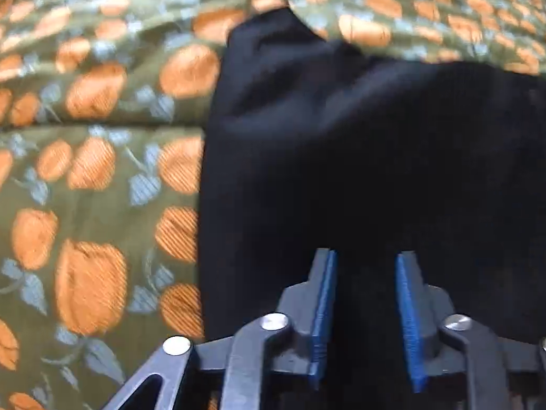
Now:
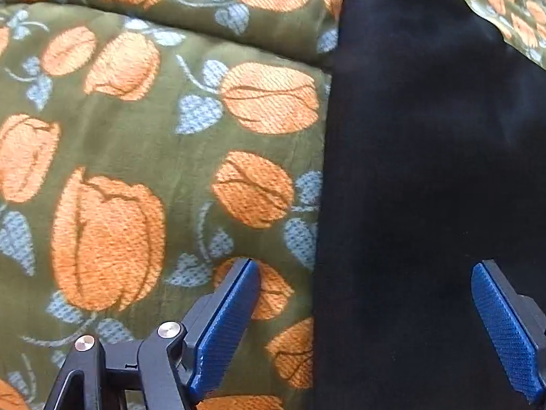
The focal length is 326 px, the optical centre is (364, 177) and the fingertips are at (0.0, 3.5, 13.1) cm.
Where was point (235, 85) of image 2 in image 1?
[168, 161]
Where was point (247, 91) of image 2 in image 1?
[177, 163]
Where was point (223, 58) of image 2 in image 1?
[158, 142]
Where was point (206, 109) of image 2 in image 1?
[149, 183]
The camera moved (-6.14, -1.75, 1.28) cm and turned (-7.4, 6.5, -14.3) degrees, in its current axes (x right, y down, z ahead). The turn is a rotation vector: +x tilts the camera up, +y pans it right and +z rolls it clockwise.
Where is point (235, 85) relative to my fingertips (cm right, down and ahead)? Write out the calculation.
Same point in image 1: (168, 161)
Lens distortion: too large to triangulate
Depth by eye ≈ 12.3 cm
Right of the camera ≈ -5.3 cm
Down from the camera ≈ -3.8 cm
From the fingertips = (right, down, depth) − fingertips = (-5.3, -3.8, 12.3) − (0.0, 3.5, 13.1) = (-5.3, -7.3, -0.8) cm
Between the fingers? no
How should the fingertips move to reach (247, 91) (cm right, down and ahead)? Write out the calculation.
Same point in image 1: (177, 163)
Lens distortion: too large to triangulate
Depth by eye ≈ 12.5 cm
Right of the camera ≈ -4.8 cm
Down from the camera ≈ -3.5 cm
From the fingertips = (right, down, depth) − fingertips = (-4.8, -3.5, 12.5) − (0.0, 3.5, 13.1) = (-4.8, -7.0, -0.6) cm
Between the fingers? no
